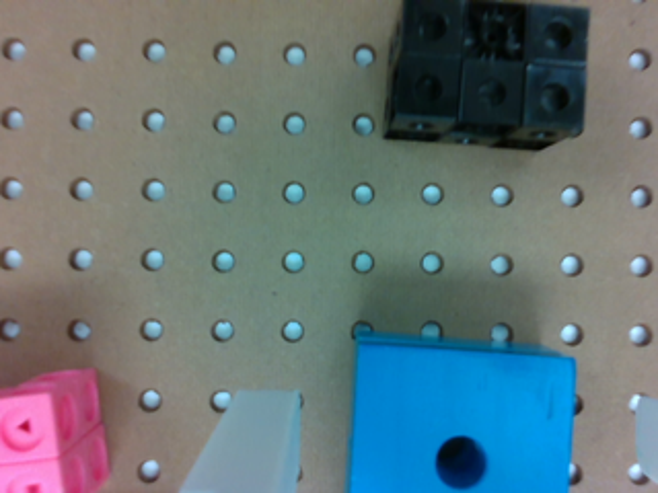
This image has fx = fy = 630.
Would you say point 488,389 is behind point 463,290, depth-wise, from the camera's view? Nope
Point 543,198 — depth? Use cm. 23.2 cm
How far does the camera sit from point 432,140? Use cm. 22.7 cm
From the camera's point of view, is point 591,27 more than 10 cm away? Yep
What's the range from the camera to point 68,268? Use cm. 22.8 cm
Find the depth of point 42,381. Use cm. 21.3 cm
